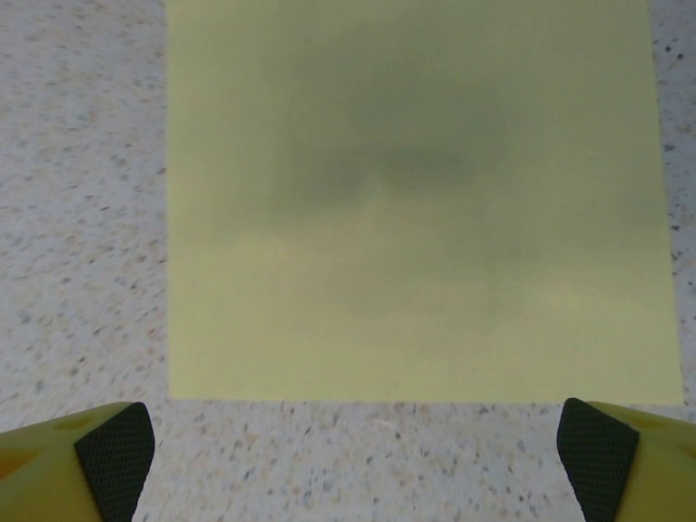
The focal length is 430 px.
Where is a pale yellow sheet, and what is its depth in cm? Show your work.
Position in the image: (413, 196)
Opposite edges: (169, 202), (667, 202)
Size in pixels = 667 - 169 = 498 px
True size: about 19.6 cm
Depth = focal length * true size / size in pixels = 430 * 19.6 / 498 = 16.9 cm
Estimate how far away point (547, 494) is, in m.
0.150
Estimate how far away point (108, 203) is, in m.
0.195
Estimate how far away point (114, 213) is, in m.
0.194
